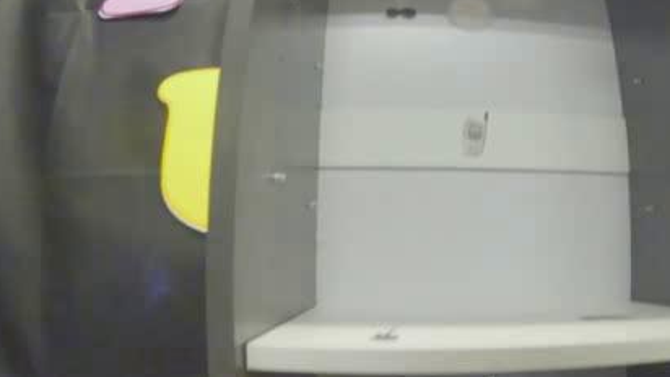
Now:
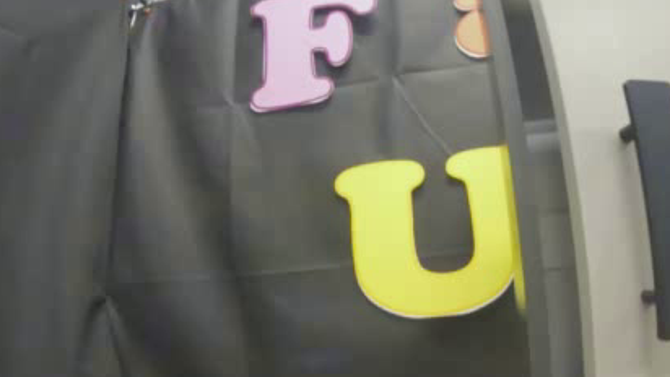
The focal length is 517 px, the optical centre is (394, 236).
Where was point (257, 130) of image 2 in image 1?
[98, 36]
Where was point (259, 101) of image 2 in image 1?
[108, 8]
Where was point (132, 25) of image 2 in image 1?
out of view
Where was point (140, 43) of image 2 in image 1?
out of view
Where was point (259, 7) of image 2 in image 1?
out of view
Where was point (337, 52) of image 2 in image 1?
out of view
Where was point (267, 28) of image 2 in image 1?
out of view
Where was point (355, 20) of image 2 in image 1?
out of view
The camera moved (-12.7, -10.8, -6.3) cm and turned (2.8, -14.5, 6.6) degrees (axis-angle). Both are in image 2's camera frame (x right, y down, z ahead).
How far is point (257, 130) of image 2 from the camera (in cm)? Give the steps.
Same point in image 1: (98, 36)
Lens distortion: too large to triangulate
Depth: about 114.1 cm
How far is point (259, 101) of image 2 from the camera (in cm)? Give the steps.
Same point in image 1: (108, 8)
Lens distortion: too large to triangulate
Depth: about 115.4 cm
